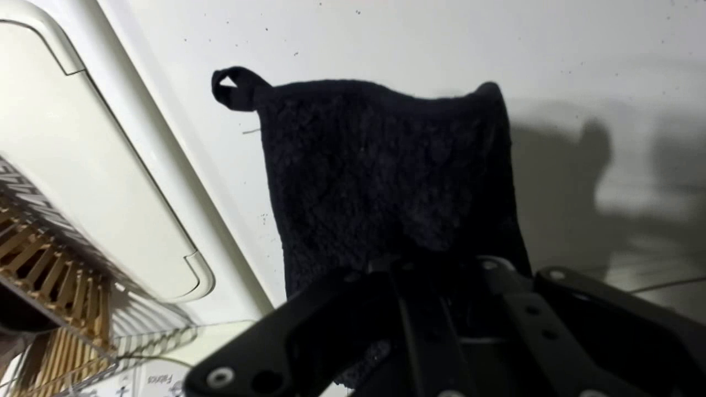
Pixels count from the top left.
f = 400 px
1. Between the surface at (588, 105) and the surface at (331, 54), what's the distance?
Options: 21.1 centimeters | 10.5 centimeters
21.1 centimeters
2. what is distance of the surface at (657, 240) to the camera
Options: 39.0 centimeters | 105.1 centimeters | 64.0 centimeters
39.0 centimeters
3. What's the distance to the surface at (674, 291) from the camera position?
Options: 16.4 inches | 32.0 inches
16.4 inches
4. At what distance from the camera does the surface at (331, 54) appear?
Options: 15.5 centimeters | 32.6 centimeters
32.6 centimeters
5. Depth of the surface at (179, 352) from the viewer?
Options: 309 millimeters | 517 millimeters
517 millimeters
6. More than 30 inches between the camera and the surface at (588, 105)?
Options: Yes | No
No
